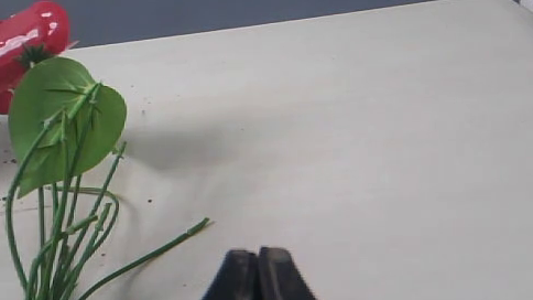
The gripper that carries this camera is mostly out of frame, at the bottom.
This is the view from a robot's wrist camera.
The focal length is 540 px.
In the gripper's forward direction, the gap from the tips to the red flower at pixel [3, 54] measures 0.292m.
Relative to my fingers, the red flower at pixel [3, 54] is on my left.
